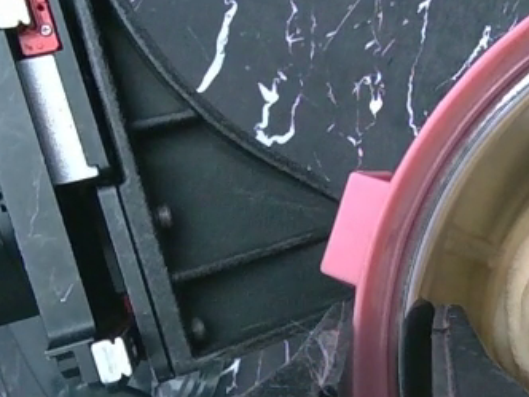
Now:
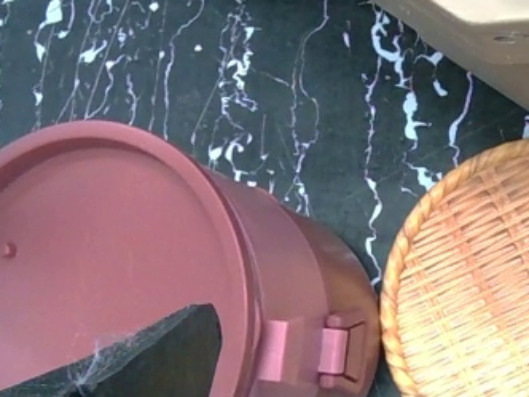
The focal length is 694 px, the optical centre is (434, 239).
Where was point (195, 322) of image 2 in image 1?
on the gripper
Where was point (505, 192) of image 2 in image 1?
out of view
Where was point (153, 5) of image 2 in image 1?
out of view
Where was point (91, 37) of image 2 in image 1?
out of view
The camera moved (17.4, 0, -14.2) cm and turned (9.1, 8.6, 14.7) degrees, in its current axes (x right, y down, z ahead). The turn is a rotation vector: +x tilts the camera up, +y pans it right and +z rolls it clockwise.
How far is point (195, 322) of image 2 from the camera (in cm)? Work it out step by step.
Same point in image 1: it moves with the camera, so can't triangulate
Depth ≈ 13.7 cm
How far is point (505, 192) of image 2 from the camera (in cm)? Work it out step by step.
Same point in image 1: out of view, so can't triangulate
Depth ≈ 37.1 cm
